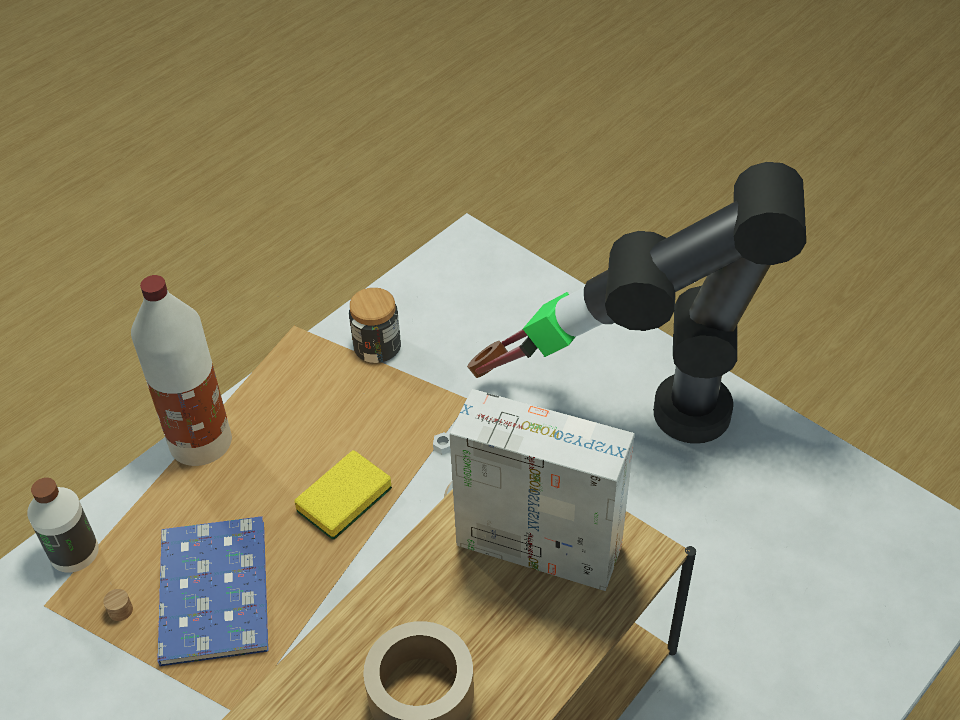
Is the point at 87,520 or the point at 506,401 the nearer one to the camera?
the point at 506,401

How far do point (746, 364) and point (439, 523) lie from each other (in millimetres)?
1829

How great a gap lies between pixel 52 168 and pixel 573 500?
282.8 cm

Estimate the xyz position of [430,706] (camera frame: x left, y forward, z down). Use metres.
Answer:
(0.047, 1.204, 0.332)

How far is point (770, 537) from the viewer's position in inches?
64.64

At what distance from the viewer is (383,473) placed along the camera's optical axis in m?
1.690

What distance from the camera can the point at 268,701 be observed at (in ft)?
4.145

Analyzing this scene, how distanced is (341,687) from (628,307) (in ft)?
1.831

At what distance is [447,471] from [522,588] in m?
0.401

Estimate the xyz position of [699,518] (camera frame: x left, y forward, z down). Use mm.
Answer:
(-290, 1664, 210)

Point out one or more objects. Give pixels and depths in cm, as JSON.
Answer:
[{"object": "book", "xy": [212, 591], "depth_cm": 158.8}, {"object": "sponge", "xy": [343, 494], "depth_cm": 166.9}]

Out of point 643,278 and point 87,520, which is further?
point 87,520

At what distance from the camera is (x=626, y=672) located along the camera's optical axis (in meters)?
1.509

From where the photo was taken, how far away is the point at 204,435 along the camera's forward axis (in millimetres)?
1697

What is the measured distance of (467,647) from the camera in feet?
4.261

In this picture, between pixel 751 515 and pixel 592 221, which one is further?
pixel 592 221

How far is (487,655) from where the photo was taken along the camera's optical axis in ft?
4.239

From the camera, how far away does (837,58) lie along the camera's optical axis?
391.2 cm
